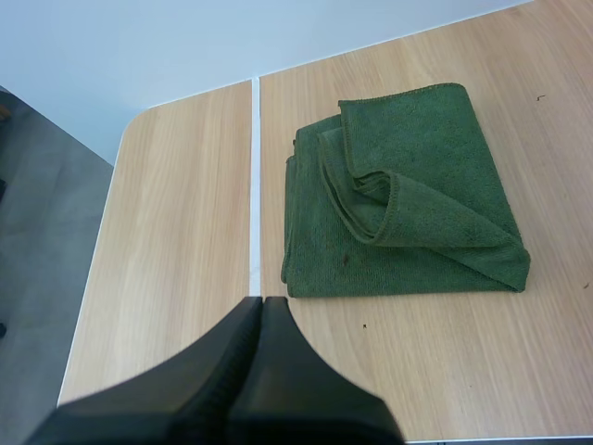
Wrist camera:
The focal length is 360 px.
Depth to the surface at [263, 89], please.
Looks like 49.4 centimetres.

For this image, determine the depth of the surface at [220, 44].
I'd estimate 46.0 centimetres.

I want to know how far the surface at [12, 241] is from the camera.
Roughly 156.2 centimetres from the viewpoint.

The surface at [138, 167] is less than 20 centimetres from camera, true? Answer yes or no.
no

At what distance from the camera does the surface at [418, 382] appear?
Its depth is about 28.7 centimetres.

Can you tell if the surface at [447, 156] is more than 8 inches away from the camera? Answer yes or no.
yes

